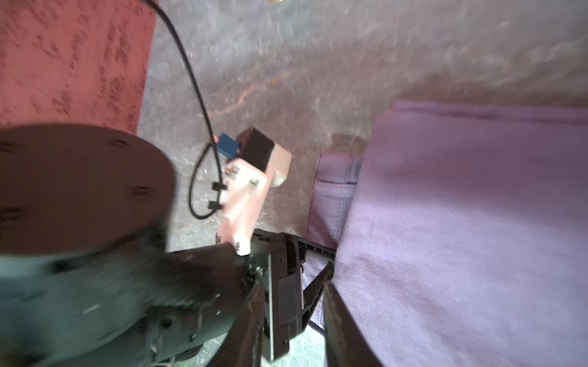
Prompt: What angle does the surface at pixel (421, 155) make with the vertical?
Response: 69 deg

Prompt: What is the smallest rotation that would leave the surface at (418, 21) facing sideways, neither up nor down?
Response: 90 deg

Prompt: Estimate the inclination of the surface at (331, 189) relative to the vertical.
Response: 83 deg

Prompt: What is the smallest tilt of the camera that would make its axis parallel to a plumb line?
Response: 29 deg

